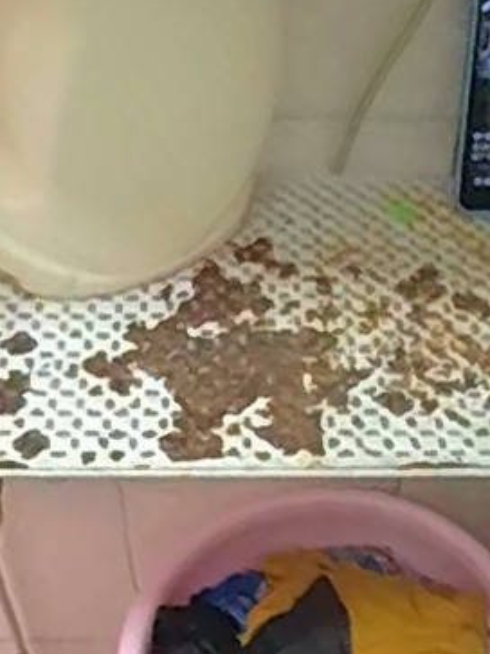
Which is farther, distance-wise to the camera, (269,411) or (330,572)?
(330,572)

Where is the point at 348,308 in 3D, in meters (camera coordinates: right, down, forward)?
(0.059, -0.010, 0.610)

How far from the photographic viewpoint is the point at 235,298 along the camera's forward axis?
2.024ft

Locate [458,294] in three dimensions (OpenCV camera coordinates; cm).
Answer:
(12.6, -1.9, 62.7)

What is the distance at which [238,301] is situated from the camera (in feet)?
2.018

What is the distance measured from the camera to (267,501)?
92.1 cm

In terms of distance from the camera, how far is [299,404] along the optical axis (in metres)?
0.559

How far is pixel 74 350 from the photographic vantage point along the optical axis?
1.950 feet

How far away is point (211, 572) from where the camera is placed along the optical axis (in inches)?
36.52

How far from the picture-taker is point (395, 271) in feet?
2.102

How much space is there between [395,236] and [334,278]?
0.194 feet

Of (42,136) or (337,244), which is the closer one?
(42,136)

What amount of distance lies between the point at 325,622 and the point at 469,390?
0.297 m

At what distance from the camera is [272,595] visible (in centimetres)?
84.7

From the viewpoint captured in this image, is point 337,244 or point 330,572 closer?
point 337,244

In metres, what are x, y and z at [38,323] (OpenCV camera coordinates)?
(-0.114, -0.001, 0.609)

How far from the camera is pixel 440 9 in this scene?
2.146 feet

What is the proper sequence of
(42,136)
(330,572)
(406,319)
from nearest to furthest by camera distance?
(42,136) → (406,319) → (330,572)

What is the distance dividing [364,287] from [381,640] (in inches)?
13.23

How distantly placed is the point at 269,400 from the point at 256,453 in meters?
0.034

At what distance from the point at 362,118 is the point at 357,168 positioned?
0.121ft

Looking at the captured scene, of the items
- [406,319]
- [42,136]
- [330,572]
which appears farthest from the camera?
[330,572]
